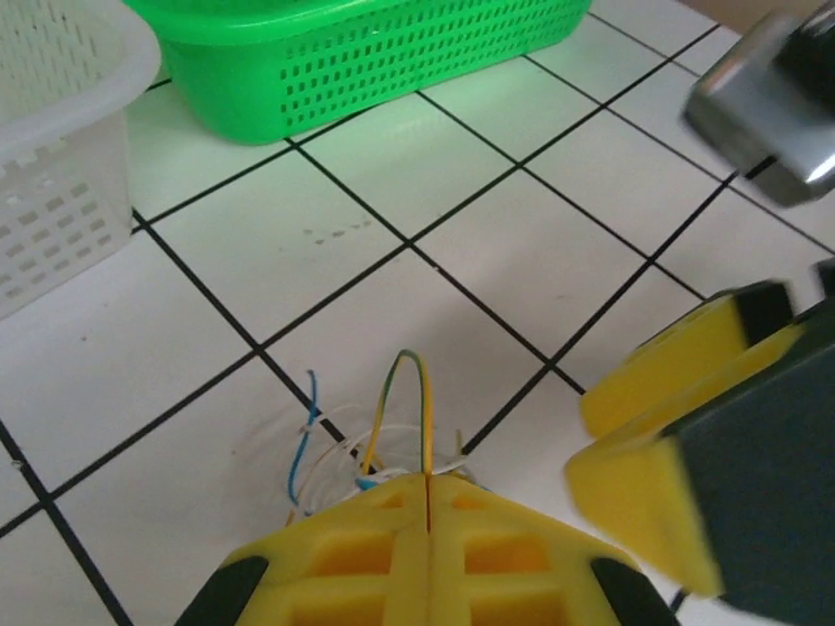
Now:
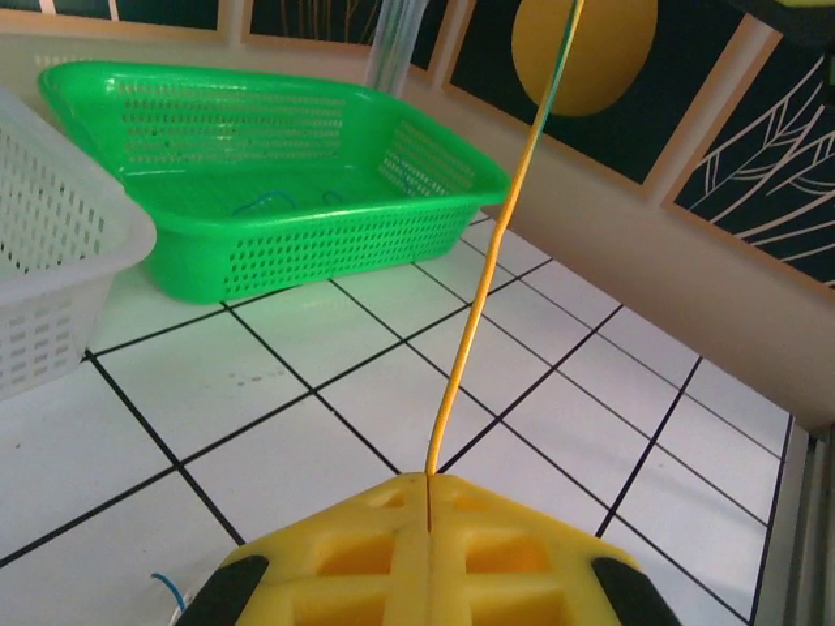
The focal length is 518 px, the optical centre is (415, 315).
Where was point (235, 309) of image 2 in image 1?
[303, 146]
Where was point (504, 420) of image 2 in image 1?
[657, 261]
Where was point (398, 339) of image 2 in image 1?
[512, 164]
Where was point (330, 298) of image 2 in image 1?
[421, 117]
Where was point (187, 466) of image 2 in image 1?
[268, 349]
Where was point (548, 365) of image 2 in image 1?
[717, 181]
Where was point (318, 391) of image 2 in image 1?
[416, 243]
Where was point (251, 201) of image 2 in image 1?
out of view
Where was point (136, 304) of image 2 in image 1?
[186, 153]
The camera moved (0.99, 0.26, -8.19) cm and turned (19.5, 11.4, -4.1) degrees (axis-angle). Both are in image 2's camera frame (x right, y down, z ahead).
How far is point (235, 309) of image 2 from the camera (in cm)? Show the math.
Same point in image 1: (303, 146)
Lens distortion: small
Without the rotation = (303, 146) rotated by (-19.5, -11.4, 4.1) degrees = (204, 313)
Parallax in x = 204 - 235 = -31 px
Pixels from centre = 204 - 415 = -211 px
Depth = (focal length · move right - pixels from centre · move ahead) / parallax = (518 · 0.99 - (-211) · (-8.19)) / (-31) = (512.82 - 1728.09) / (-31) = -1215.27 / (-31) = 39.2 cm
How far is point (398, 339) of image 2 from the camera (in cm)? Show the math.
Same point in image 1: (512, 164)
Lens distortion: small
Without the rotation = (512, 164) rotated by (-19.5, -11.4, 4.1) degrees = (409, 349)
Parallax in x = 409 - 398 = 11 px
Pixels from centre = 409 - 415 = -6 px
Depth = (focal length · move right - pixels from centre · move ahead) / parallax = (518 · 0.99 - (-6) · (-8.19)) / 11 = (512.82 - 49.14) / 11 = 463.68 / 11 = 42.2 cm
